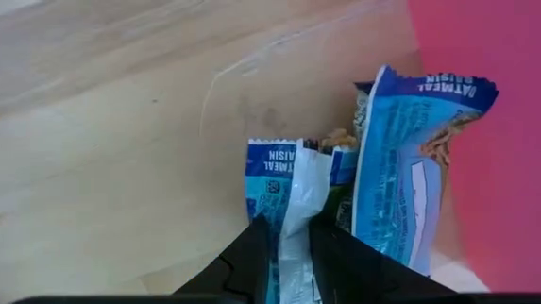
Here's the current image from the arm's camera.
**How far from the tips of my gripper is the blue granola bar at (287, 184)? In centimetres, please.**
2.2cm

